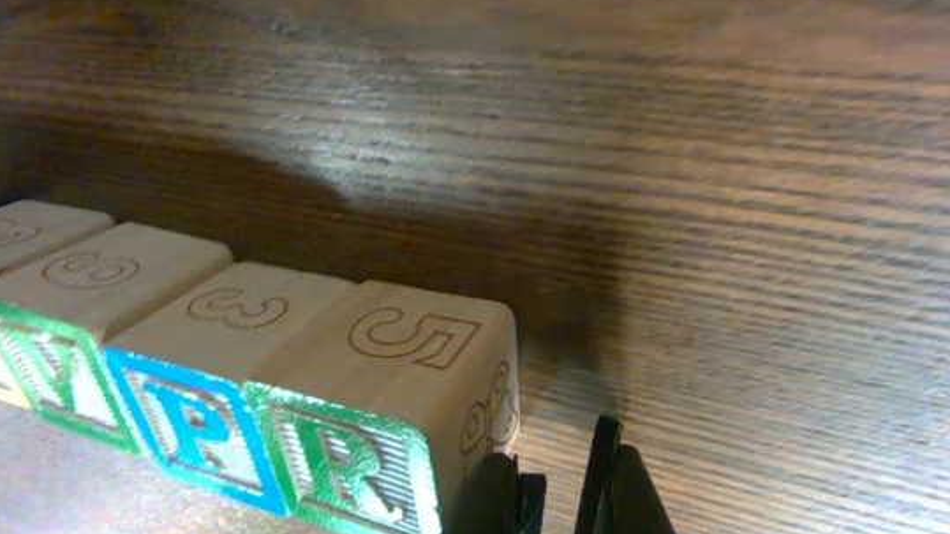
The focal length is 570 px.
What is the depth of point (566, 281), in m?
0.091
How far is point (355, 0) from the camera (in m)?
0.081
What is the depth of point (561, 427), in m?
0.107
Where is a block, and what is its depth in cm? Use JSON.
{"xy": [64, 302], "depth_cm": 9.5}
